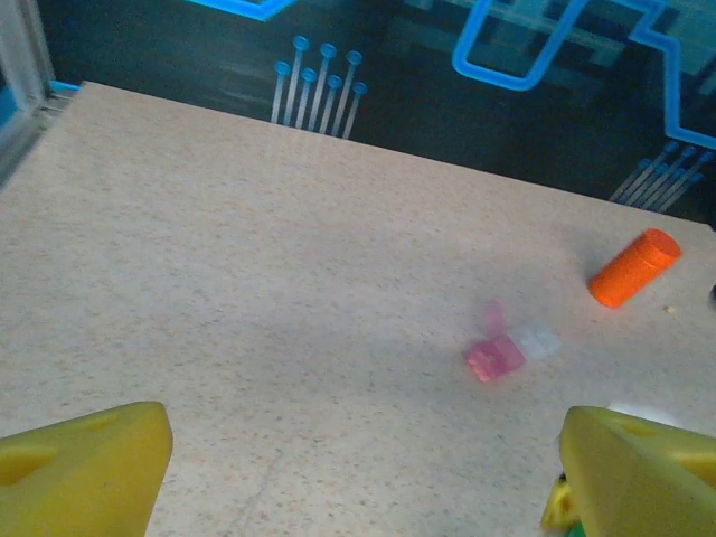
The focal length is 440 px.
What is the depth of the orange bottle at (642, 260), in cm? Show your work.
True size ~ 11.7 cm
Edges: (598, 299), (671, 237)
Apparent size = sqrt((671 - 598)**2 + (299 - 237)**2) = 96 px
Distance from the camera = focal length * true size / apparent size = 440 * 11.7 / 96 = 53.6 cm
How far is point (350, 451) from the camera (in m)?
0.38
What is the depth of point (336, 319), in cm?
46.1
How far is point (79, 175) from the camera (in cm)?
48.7
